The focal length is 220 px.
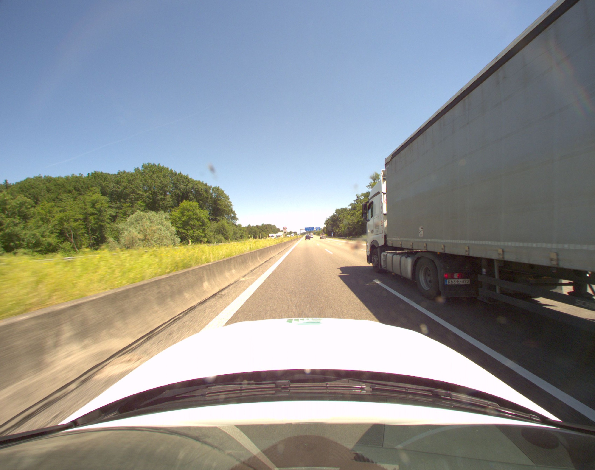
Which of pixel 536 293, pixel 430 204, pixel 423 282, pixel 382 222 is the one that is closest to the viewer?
pixel 536 293

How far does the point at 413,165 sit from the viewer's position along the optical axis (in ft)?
18.7

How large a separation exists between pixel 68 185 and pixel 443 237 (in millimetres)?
97520

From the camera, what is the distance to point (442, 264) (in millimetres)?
4838

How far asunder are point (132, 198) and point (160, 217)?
2292 cm

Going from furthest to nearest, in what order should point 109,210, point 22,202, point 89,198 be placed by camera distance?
point 109,210
point 89,198
point 22,202

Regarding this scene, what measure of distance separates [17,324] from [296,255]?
16.8m

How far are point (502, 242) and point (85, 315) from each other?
5520 millimetres

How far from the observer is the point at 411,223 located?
19.2 ft

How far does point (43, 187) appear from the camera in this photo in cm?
6599

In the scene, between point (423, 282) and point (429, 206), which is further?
point (423, 282)

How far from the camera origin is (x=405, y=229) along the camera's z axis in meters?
6.20

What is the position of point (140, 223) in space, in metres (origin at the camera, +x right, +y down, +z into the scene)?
(-31.09, -1.89, 42.86)

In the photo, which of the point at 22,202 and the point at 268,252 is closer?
the point at 268,252

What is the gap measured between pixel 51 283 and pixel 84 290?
545 mm

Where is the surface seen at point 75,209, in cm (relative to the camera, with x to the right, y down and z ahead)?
(-5108, -544, 5029)

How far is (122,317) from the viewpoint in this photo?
3.13 m

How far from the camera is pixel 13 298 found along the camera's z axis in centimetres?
247

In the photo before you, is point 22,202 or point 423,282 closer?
point 423,282

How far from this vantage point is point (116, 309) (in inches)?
121

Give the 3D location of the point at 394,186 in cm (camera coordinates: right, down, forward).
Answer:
(302, -151, 723)

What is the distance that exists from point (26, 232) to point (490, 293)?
45.8 m

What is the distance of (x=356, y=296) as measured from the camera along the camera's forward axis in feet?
18.1
